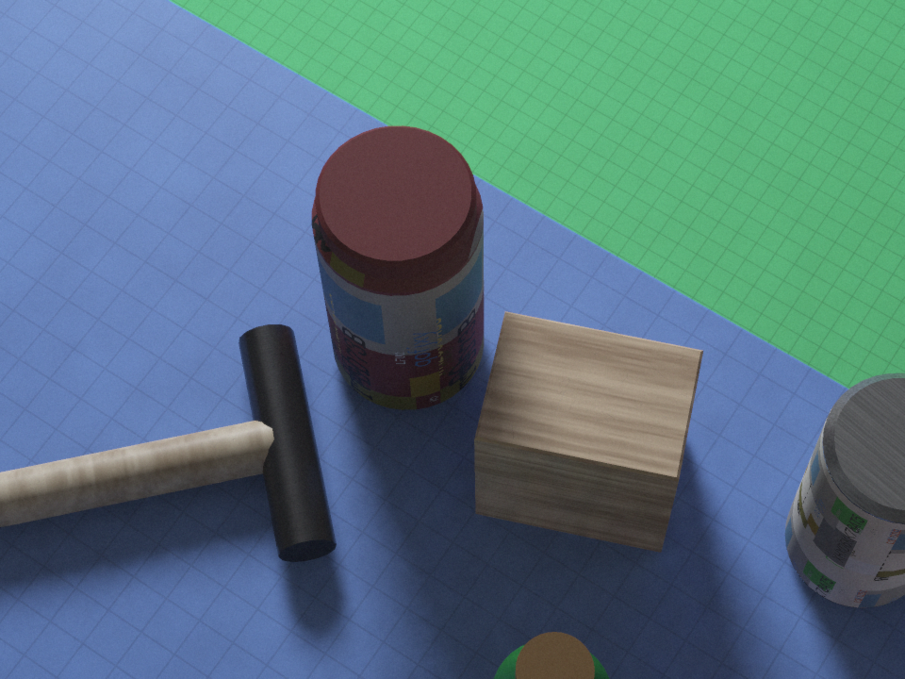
### The hammer near 205,459: less than 55 centimetres from camera? Return a boolean.
false

### Can you tell how far the jar near 402,265 is from the camera (cm)?
80.9 centimetres

### For this image, determine the depth of the block near 584,430. [cm]
83.7 centimetres

### 200 centimetres: is the spot at 288,538 farther than that from the camera? Return a boolean.
false

### whether the spot at 901,571 is farther from the viewer than the spot at 555,154
Return a boolean.
false

### How far into the scene is the spot at 449,12, counting from the camera (cm)?
200.9 centimetres

### Depth reading at the spot at 318,518 (cm)?
89.7 centimetres

### Estimate the distance between the camera and the spot at 617,422. [cm]
83.8 centimetres

